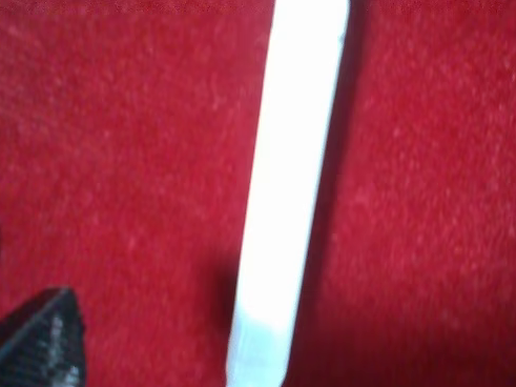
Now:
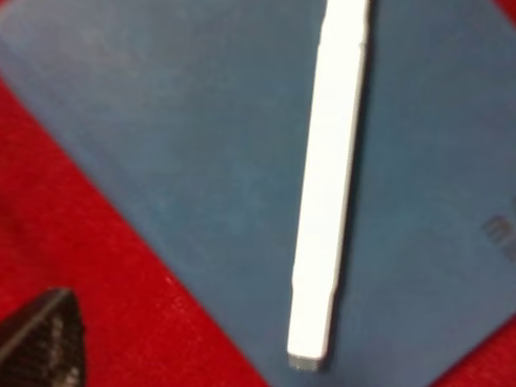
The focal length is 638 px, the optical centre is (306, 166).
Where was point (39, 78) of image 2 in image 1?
out of view
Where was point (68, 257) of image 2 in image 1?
out of view
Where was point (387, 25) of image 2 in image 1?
out of view
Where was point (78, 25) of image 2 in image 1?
out of view
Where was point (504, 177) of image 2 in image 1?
out of view
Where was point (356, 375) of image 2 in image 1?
out of view
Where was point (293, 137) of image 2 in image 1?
out of view
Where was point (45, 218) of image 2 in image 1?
out of view
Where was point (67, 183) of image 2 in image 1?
out of view
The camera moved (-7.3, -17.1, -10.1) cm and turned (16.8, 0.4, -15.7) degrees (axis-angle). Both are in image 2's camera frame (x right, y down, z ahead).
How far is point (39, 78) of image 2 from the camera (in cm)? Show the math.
In image 1: out of view, so can't triangulate
Depth by eye ≈ 23.8 cm
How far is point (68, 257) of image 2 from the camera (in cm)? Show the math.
In image 1: out of view, so can't triangulate
Depth by eye ≈ 25.7 cm
